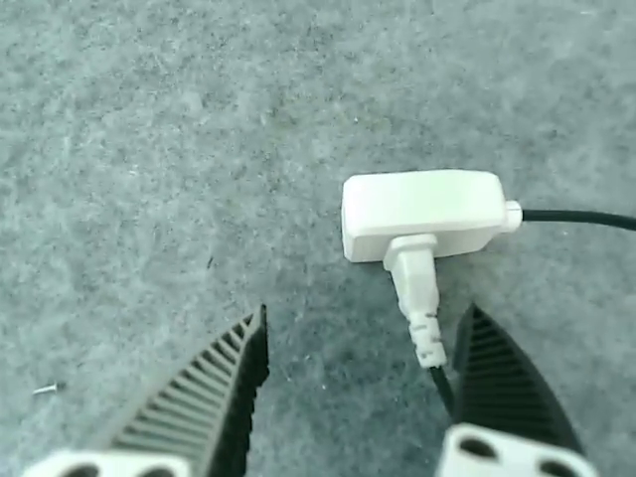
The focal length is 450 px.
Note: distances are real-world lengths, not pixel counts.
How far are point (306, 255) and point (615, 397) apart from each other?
0.367 feet

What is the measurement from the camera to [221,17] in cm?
18.5

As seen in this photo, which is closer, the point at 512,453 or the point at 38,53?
the point at 512,453

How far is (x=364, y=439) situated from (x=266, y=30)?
0.159 meters

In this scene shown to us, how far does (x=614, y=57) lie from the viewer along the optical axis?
173 mm

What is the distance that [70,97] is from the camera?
0.181 metres

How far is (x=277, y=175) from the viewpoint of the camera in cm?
16.9

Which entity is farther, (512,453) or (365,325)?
(365,325)

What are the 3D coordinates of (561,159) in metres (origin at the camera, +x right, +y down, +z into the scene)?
(0.090, -0.030, 0.165)

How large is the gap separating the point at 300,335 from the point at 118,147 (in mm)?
101

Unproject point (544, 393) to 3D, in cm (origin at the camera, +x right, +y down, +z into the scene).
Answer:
(4.9, 3.3, 9.7)

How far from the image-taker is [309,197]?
0.547ft

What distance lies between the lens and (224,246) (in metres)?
0.164

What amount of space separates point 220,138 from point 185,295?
61 mm

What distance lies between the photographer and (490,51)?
176mm

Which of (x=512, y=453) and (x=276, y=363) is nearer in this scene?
(x=512, y=453)

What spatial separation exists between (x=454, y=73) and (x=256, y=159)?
3.29 inches

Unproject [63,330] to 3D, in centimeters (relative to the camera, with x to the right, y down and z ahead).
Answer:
(-9.0, 3.2, 16.1)

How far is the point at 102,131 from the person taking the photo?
0.177 m

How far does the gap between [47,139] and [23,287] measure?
5.8 cm

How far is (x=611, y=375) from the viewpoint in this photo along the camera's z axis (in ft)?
0.486
